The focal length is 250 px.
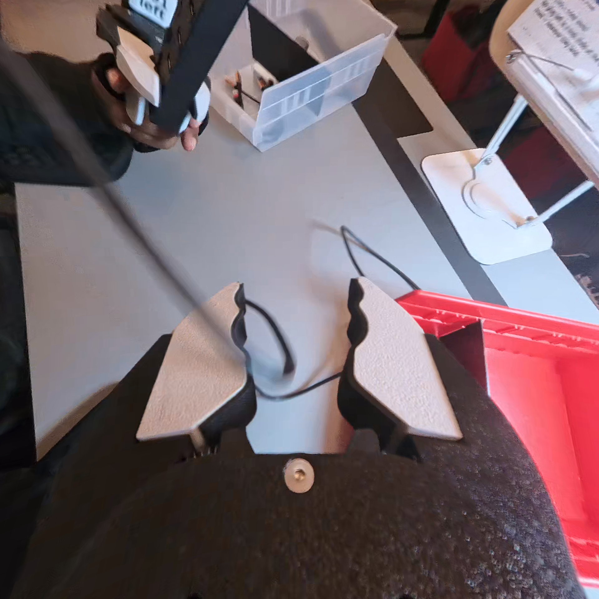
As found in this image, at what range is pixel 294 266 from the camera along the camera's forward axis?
0.359 metres

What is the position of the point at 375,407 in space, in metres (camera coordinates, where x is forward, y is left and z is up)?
(0.066, -0.020, -0.028)

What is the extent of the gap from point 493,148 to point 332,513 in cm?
57.7

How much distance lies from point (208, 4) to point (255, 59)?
42.0 centimetres

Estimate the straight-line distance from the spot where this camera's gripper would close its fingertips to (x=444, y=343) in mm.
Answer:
273

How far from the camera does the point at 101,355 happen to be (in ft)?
0.961

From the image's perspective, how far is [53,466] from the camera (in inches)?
9.35

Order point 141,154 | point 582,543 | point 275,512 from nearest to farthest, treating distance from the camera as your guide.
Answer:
point 275,512 < point 582,543 < point 141,154

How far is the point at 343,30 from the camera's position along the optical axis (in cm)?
45.9

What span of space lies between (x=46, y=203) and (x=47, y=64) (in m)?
0.162

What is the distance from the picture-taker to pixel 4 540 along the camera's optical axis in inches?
8.53

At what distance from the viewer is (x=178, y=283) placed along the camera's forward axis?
0.332 m

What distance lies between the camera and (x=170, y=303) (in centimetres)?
32.2

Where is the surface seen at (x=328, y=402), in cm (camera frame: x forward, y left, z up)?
(30.5, -3.5, -12.5)

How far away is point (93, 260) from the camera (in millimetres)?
329

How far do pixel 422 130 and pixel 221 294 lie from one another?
562 millimetres

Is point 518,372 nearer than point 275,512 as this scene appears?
No

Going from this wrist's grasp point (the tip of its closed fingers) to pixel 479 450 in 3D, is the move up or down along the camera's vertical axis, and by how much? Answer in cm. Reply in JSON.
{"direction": "down", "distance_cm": 4.3}

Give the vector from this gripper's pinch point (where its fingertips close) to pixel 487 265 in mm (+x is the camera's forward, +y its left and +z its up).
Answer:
(252, -297, 46)

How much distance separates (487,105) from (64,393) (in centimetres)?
254.9

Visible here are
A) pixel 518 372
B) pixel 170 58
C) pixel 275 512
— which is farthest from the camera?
pixel 518 372

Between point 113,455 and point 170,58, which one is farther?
point 170,58

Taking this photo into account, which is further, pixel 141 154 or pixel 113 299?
pixel 141 154

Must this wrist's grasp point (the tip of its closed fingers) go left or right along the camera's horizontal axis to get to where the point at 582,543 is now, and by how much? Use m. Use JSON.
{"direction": "right", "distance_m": 0.267}

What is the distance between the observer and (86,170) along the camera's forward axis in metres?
0.354

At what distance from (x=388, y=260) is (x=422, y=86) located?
434mm

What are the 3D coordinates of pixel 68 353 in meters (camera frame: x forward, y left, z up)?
(0.290, 0.266, -0.063)
